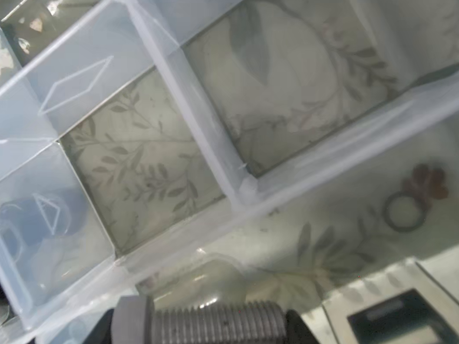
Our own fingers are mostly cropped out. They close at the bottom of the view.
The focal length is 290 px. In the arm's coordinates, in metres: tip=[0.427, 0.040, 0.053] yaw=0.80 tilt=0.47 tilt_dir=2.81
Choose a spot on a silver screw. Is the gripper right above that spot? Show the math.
Silver screw: at (197, 339)
Spot straight below the gripper: (199, 326)
Gap right in the picture ≈ 0.003 m
Gap up in the picture ≈ 0.007 m (measured parallel to the ground, though from here the point appears below the landing spot)
Picture right, in the arm's axes = (cos(yaw), sin(yaw)) = (cos(0.80), sin(0.80)) = (0.697, 0.717)
Picture up, in the arm's axes = (-sin(yaw), cos(yaw)) = (-0.717, 0.697)
Move = gap right * picture right + gap up * picture up = 0.003 * (0.697, 0.717) + 0.007 * (-0.717, 0.697) = (-0.003, 0.007) m
New position = tip + move = (0.427, 0.040) + (-0.003, 0.007) = (0.424, 0.047) m
Length of the move = sqrt((-0.003)^2 + 0.007^2) = 0.008 m
Lined up (within 0.02 m)? 0.008 < 0.02, so yes
